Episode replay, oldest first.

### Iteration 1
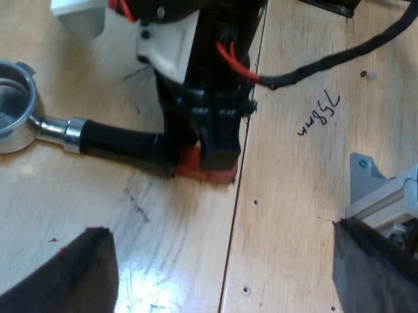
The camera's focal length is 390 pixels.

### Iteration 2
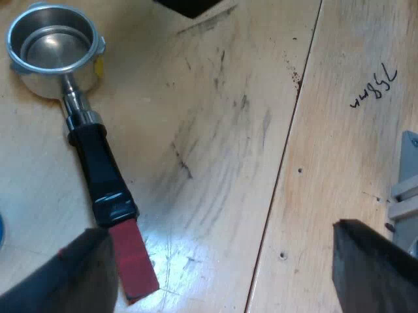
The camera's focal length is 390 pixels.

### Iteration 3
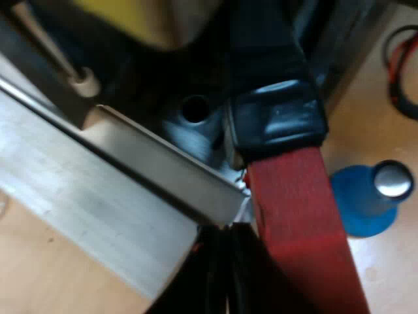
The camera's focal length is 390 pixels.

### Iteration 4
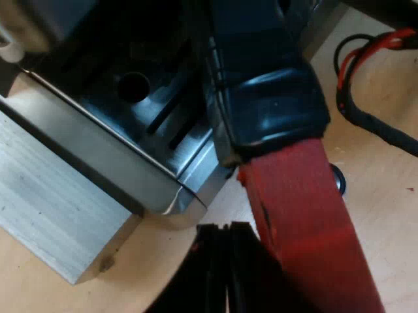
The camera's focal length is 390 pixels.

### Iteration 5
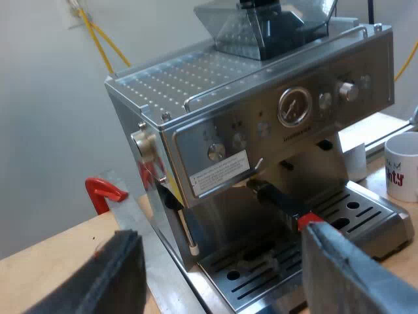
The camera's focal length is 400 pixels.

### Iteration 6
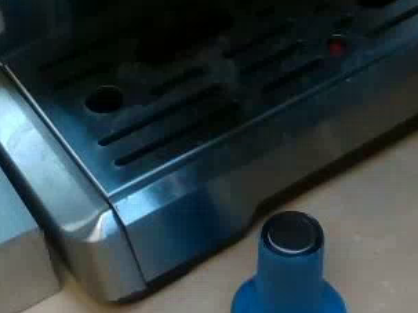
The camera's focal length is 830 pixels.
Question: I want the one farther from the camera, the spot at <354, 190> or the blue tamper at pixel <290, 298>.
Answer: spot at <354, 190>

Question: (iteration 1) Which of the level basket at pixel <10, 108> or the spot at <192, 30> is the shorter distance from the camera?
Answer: spot at <192, 30>

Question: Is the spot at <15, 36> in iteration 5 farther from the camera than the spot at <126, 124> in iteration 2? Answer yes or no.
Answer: Yes.

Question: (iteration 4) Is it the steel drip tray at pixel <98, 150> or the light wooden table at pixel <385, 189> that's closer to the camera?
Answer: steel drip tray

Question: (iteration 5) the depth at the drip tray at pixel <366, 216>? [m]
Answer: 0.589

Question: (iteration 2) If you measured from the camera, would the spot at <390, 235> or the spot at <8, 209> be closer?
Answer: spot at <8, 209>

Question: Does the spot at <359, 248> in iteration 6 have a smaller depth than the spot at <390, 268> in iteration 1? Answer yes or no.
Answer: No.

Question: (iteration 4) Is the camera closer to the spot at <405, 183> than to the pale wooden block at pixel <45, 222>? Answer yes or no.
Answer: No.

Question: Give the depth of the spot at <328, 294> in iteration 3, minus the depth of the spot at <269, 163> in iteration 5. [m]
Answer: -0.354

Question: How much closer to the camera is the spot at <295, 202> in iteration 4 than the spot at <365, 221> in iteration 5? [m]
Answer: 0.482

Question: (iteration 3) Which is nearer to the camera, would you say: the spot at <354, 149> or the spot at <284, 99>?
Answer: spot at <284, 99>

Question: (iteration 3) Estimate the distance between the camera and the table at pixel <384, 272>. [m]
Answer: 0.272

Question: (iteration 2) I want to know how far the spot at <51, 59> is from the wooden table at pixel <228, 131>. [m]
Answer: 0.140

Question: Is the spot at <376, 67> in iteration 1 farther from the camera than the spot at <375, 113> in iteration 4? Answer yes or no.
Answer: Yes.

